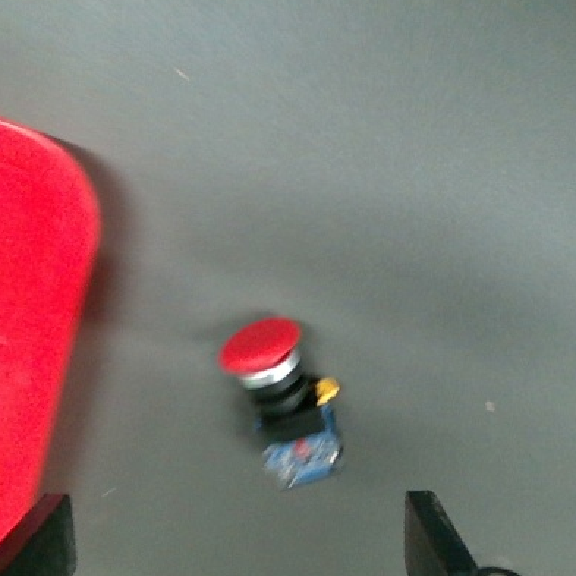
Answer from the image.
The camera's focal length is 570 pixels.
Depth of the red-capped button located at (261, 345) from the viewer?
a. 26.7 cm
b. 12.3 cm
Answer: a. 26.7 cm
